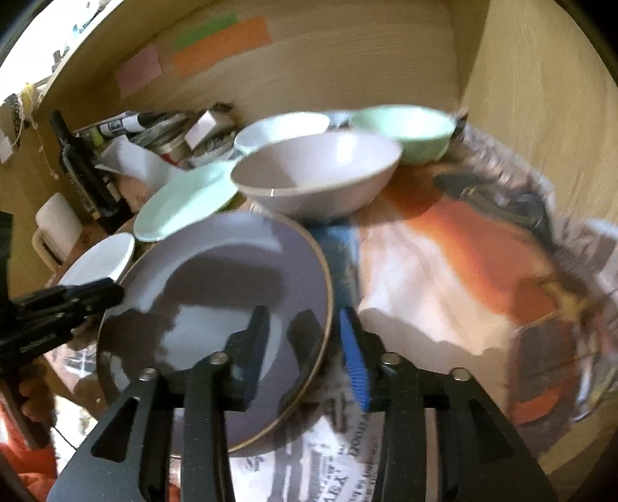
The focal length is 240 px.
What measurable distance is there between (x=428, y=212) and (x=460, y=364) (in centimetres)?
13.5

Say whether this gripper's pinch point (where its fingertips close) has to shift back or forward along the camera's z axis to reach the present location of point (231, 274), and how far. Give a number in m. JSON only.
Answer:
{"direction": "forward", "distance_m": 0.052}

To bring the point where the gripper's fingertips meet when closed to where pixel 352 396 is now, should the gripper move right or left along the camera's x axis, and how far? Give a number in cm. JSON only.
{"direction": "right", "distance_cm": 2.5}

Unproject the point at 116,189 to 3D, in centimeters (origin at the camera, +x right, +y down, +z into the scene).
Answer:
(-34.3, -12.4, 33.8)

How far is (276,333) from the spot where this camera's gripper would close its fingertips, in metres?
0.017

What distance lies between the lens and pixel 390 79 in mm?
296

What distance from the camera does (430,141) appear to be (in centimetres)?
20.7

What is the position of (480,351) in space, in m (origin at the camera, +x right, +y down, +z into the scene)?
(0.100, 0.053, 0.095)

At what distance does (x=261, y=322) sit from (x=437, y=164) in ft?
0.914

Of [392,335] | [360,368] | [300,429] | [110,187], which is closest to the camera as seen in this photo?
[360,368]

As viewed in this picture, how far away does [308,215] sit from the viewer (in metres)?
0.178

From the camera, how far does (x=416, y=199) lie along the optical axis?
204 millimetres

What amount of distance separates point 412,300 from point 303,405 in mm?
86

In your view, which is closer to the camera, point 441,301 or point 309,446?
point 309,446

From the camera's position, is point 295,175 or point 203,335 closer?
point 203,335

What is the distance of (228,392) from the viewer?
0.214ft

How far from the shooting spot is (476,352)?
96 mm

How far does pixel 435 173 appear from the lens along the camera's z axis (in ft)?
0.763

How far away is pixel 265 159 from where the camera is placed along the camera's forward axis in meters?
0.247

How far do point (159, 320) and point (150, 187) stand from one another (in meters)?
0.278

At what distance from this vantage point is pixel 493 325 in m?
0.102

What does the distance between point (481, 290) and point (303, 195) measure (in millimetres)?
132

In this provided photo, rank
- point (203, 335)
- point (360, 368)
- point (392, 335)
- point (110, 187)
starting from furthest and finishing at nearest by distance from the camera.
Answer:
point (110, 187) → point (203, 335) → point (392, 335) → point (360, 368)

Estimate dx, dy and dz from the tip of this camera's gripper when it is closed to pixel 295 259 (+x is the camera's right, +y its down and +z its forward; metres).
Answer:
(-0.004, -0.034, 0.029)

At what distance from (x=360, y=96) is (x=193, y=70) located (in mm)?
321

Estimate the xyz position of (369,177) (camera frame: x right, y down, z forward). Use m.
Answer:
(0.045, -0.051, 0.144)

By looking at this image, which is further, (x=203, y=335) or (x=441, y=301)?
(x=203, y=335)
